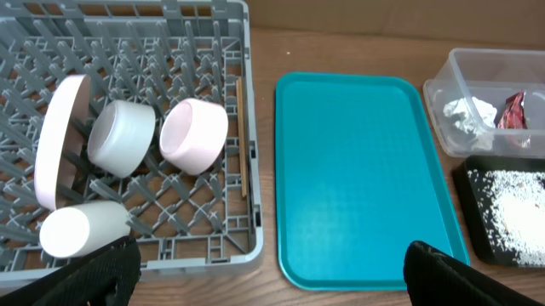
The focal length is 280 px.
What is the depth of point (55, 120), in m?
0.29
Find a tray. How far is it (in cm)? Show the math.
Position in the image: (364, 202)
Edge pixels: (275, 183), (443, 179)
Size in pixels = √((443 - 275)² + (183 - 179)²) = 168 px
Actual size ≈ 30.3 cm
Depth = focal length · actual size / size in pixels = 280 · 30.3 / 168 = 50.5 cm
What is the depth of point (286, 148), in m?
0.51
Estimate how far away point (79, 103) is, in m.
0.36
